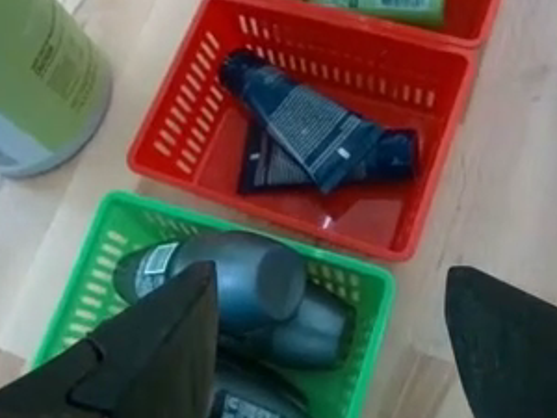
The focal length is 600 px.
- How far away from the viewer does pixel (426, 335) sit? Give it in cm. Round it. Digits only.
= 31
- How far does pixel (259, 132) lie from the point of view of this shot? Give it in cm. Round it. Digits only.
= 35
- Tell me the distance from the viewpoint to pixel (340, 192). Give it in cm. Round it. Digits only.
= 34
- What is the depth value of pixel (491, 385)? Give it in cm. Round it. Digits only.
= 9
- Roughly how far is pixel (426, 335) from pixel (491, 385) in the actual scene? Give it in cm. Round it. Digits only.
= 23
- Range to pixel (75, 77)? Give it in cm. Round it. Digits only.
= 35
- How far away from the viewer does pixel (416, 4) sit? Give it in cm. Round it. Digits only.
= 34
